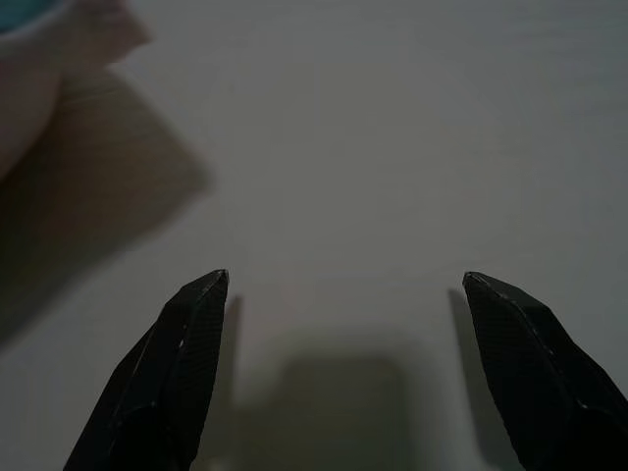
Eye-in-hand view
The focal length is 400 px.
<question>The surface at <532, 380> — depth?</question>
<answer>It's 0.074 m away.</answer>
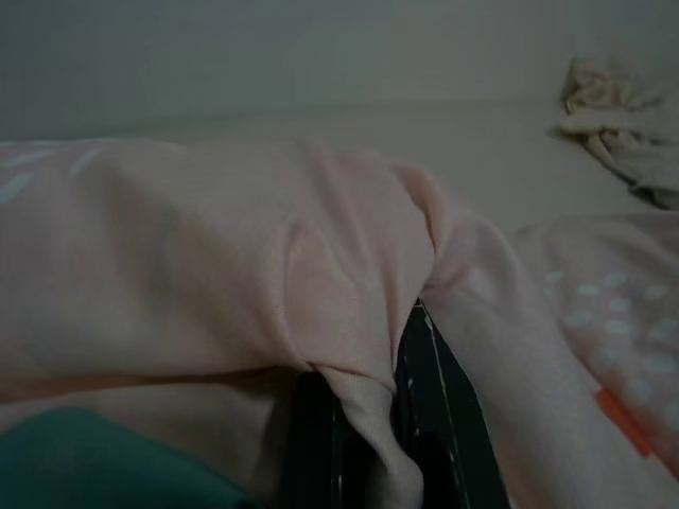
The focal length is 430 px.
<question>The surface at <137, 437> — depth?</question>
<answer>It's 0.076 m away.</answer>
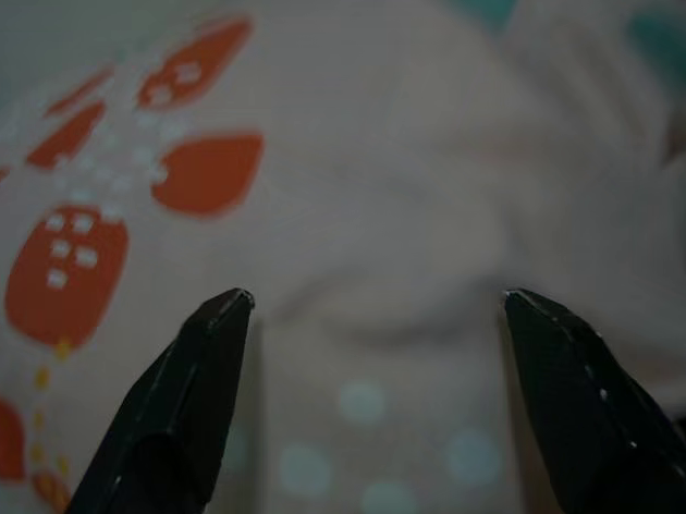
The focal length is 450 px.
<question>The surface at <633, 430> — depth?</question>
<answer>It's 0.067 m away.</answer>
